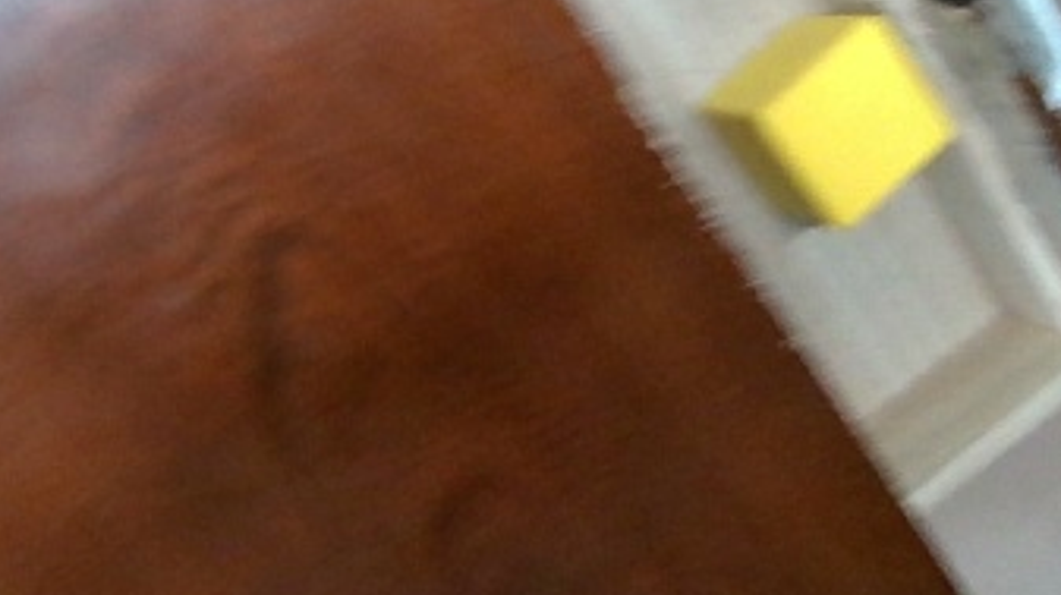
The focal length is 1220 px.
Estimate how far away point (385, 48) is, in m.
0.311
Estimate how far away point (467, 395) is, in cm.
33.5
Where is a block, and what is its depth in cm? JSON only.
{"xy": [829, 114], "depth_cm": 38.5}
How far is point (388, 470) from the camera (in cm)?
33.6
